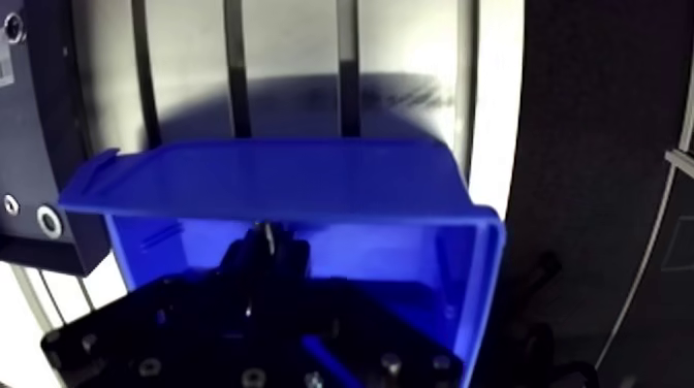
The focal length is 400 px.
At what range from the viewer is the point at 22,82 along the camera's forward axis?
16.8 cm

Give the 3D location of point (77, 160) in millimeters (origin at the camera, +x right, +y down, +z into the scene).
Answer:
(-146, -24, 181)

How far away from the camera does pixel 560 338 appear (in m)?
1.426

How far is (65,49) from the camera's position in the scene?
16.0cm

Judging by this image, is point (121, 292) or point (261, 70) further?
point (121, 292)

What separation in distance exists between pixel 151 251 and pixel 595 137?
125.7 centimetres

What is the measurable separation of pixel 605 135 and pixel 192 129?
4.128 feet

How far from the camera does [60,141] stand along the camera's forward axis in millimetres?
166

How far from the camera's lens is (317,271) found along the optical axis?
0.206 meters

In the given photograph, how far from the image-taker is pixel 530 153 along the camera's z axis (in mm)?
1097

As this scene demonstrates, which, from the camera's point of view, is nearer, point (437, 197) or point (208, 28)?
point (437, 197)

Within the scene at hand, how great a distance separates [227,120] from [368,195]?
0.307 ft

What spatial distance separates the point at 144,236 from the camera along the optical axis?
0.183 m

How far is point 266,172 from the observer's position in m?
0.134

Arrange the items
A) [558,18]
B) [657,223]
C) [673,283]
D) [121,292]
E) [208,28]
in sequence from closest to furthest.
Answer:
[208,28] < [121,292] < [558,18] < [657,223] < [673,283]

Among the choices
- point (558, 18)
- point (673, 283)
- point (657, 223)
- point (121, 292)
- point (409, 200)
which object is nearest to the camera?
point (409, 200)

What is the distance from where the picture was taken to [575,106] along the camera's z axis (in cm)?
101.2

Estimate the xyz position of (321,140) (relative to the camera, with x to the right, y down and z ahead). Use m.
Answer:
(-0.009, -0.027, 0.169)

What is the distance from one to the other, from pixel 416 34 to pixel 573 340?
5.688ft

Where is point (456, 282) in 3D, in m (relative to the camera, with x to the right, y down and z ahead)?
(0.041, 0.028, 0.137)

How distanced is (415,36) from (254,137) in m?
0.084

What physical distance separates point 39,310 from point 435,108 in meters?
0.351

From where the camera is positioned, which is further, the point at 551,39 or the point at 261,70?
the point at 551,39
